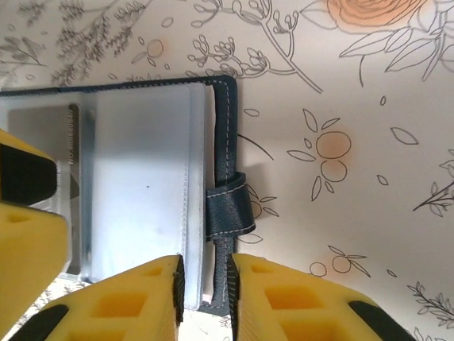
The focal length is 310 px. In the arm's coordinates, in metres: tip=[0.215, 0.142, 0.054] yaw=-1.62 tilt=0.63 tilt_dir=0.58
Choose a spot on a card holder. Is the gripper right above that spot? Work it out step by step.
Card holder: pixel (228, 215)
Spot straight below the gripper: (239, 241)
Gap right in the image ~ -0.005 m
Gap up in the image ~ 0.011 m
Image right, in the arm's axes = (cos(yaw), sin(yaw)) = (cos(-1.62), sin(-1.62)) = (-0.049, -0.999)
Image up, in the arm's axes = (-sin(yaw), cos(yaw)) = (0.999, -0.049)
Move = gap right * image right + gap up * image up = -0.005 * (-0.049, -0.999) + 0.011 * (0.999, -0.049) = (0.011, 0.004) m
Target = tip + move = (0.215, 0.142) + (0.011, 0.004) = (0.226, 0.146) m
Distance to move = sqrt(0.011**2 + 0.004**2) = 0.012 m
Lined up (within 0.02 m)? 0.012 < 0.02, so yes
